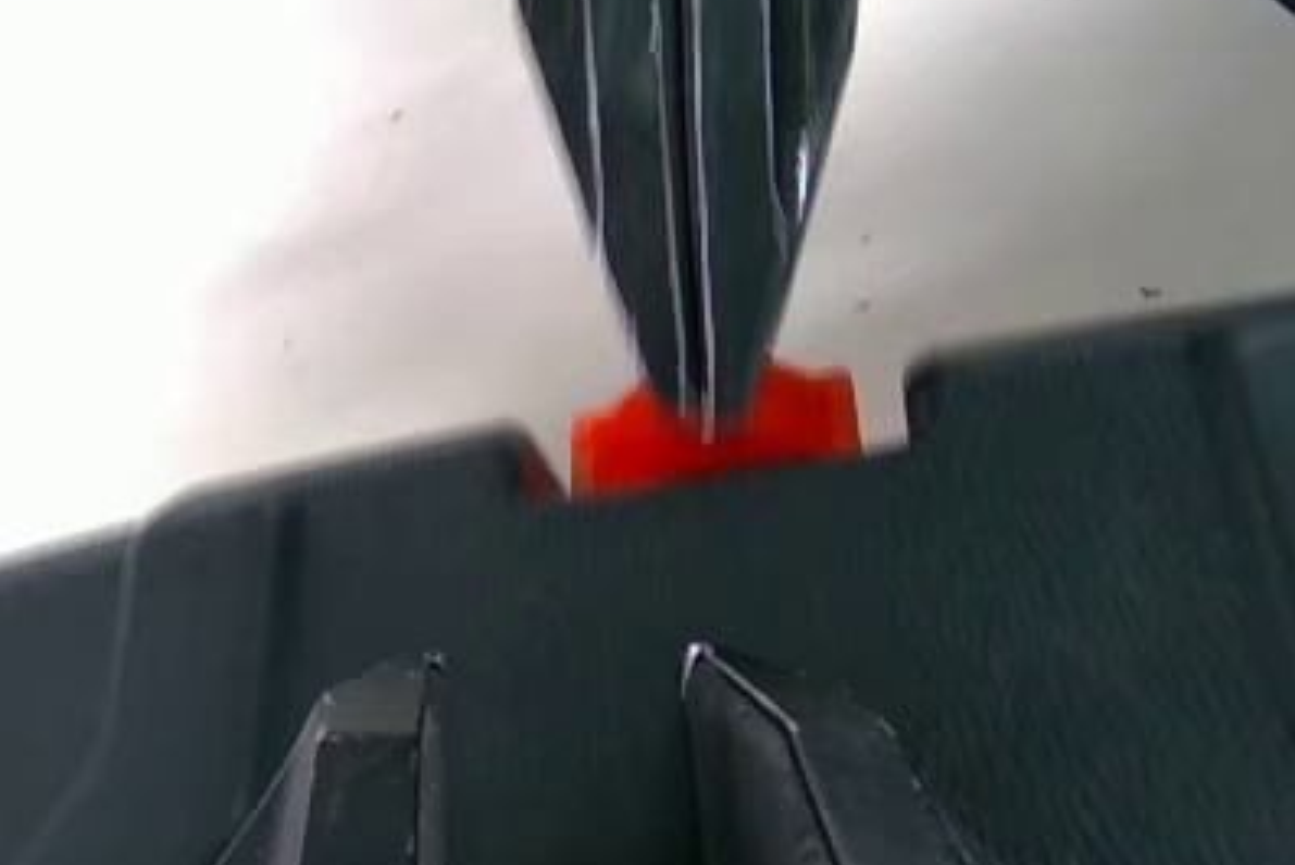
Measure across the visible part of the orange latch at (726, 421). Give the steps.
Actual span ~ 2.6 cm
Endpoints: (572, 448), (855, 399)
Apparent span = sqrt((855 - 572)**2 + (448 - 399)**2) = 287 px
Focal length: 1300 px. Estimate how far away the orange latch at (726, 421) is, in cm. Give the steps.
Distance from the camera = focal length * actual span / apparent span = 1300 * 2.6 / 287 = 11.8 cm
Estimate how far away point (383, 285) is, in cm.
20.1
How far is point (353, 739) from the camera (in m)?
0.078
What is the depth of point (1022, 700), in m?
0.097
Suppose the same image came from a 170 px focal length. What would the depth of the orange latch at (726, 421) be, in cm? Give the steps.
Distance from the camera = focal length * actual span / apparent span = 170 * 2.6 / 287 = 1.5 cm
